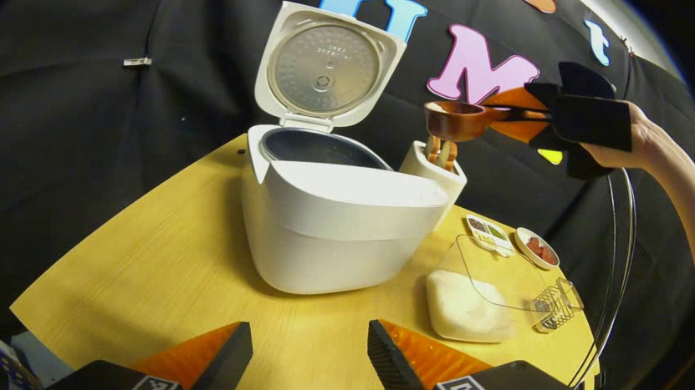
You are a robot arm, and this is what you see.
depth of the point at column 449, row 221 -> 0.720 m.
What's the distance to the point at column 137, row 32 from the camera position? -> 0.477 m.
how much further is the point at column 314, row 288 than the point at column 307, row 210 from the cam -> 0.077 m.
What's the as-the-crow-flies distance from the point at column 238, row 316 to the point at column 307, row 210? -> 0.179 m.
